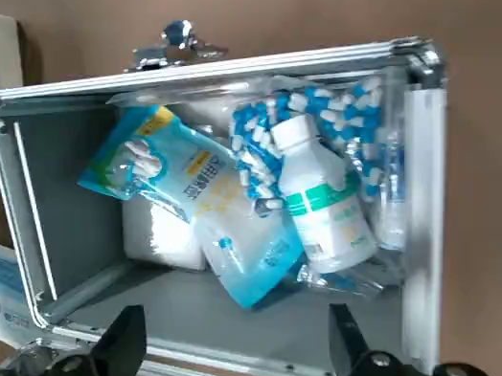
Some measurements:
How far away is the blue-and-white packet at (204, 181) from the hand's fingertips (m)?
about 0.129 meters
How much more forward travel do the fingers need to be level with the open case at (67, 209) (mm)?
about 115 millimeters
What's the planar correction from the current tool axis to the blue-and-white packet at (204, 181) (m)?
0.032 meters to the left and 0.042 meters up
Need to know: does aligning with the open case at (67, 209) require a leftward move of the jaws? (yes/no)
yes
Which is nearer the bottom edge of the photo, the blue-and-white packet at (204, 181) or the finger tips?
the finger tips
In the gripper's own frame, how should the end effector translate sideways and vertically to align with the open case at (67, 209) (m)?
0.131 meters to the left and 0.022 meters up
